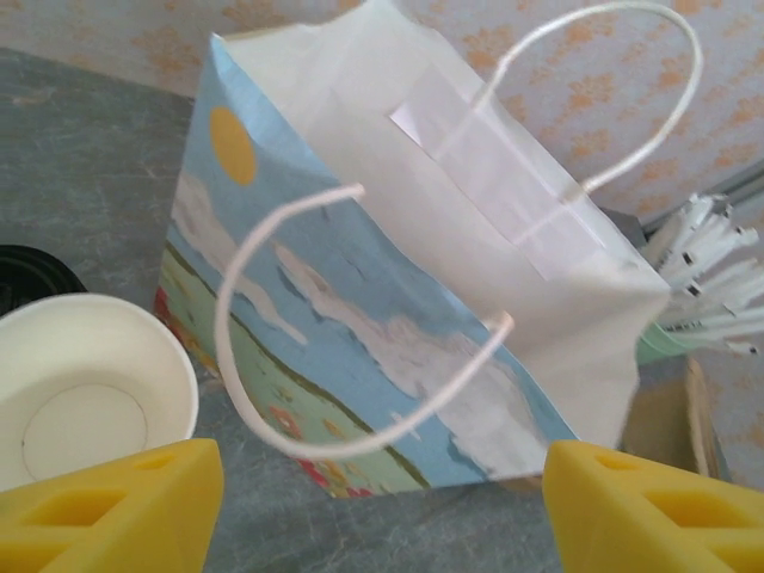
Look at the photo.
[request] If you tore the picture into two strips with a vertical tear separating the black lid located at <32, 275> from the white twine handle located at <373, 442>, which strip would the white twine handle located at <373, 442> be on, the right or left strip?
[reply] right
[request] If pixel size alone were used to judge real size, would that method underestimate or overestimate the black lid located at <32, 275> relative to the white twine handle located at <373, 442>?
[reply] underestimate
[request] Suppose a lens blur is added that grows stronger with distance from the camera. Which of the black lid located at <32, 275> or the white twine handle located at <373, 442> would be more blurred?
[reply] the black lid
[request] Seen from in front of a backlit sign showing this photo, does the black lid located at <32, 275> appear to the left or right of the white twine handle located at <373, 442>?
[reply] left
